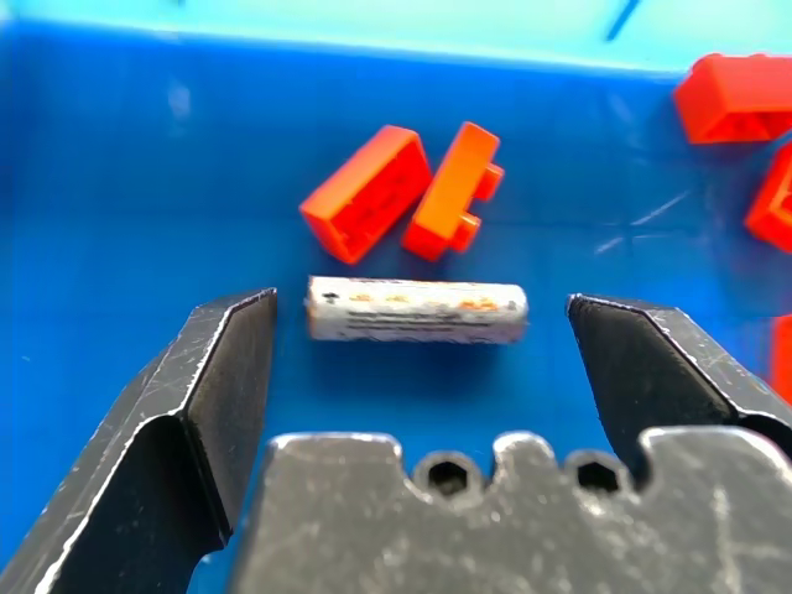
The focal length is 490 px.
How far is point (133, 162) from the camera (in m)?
0.135
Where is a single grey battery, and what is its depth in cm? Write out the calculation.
Position in the image: (416, 309)
Opposite edges: (305, 307), (526, 316)
Size in pixels = sqrt((526 - 305)^2 + (316 - 307)^2) = 221 px
True size: about 5.6 cm
Distance = focal length * true size / size in pixels = 490 * 5.6 / 221 = 12.4 cm
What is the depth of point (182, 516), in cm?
6.2
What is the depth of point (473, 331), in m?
0.126
